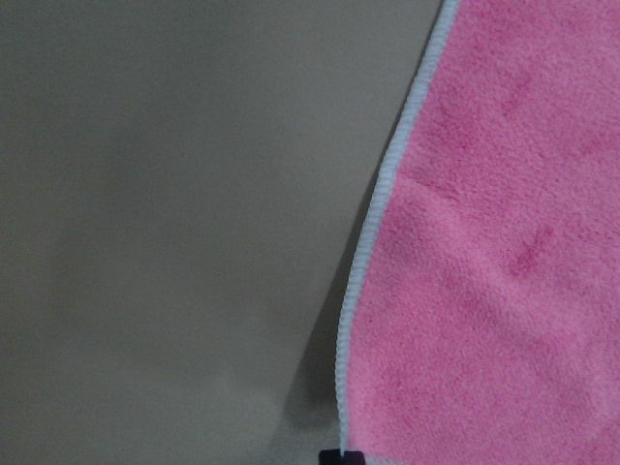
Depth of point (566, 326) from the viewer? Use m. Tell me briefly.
Close to 0.190 metres.
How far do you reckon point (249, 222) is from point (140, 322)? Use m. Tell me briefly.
I'd say 0.056 metres.
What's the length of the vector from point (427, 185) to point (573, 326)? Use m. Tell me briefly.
0.088 metres
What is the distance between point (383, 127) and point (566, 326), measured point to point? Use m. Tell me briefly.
Around 0.115 metres, point to point.
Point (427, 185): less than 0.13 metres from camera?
no
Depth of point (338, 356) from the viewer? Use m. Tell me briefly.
0.181 metres from the camera.
